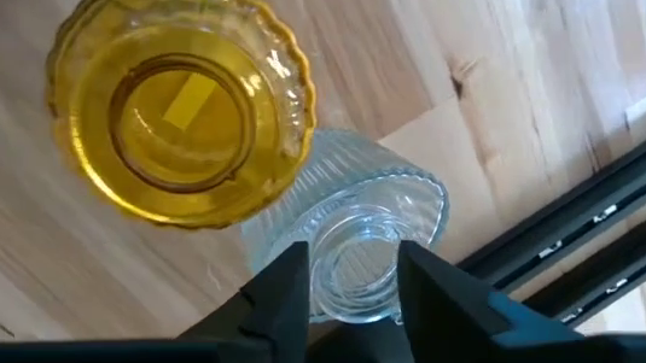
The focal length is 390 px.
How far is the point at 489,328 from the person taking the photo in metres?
0.061

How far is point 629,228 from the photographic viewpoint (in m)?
0.238

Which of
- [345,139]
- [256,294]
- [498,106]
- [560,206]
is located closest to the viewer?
[256,294]

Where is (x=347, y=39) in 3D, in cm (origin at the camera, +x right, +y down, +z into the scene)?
(1.0, -5.9, 16.7)

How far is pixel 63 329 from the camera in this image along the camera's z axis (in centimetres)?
17.5

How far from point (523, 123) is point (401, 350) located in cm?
13.1

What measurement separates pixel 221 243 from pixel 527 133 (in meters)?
0.163

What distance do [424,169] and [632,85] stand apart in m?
0.126

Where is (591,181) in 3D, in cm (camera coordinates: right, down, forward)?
(15.2, 0.0, 22.3)

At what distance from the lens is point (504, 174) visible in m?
0.209

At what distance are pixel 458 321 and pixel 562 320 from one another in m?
0.209

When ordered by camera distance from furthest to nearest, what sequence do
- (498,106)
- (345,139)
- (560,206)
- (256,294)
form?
(560,206) → (498,106) → (345,139) → (256,294)

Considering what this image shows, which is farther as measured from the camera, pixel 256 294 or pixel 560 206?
pixel 560 206

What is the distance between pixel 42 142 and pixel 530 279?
0.784 feet

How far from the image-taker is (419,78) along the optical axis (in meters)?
0.180

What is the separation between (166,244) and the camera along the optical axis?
0.174 metres

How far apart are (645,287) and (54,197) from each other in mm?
339

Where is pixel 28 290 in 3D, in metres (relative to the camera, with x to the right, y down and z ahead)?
(-0.126, 0.046, 0.165)

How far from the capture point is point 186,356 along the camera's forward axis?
35mm

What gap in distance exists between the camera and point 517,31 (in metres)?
0.185

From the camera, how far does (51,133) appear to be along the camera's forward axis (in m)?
0.149

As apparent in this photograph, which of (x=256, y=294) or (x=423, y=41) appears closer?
(x=256, y=294)

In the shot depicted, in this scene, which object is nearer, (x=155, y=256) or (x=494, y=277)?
(x=155, y=256)
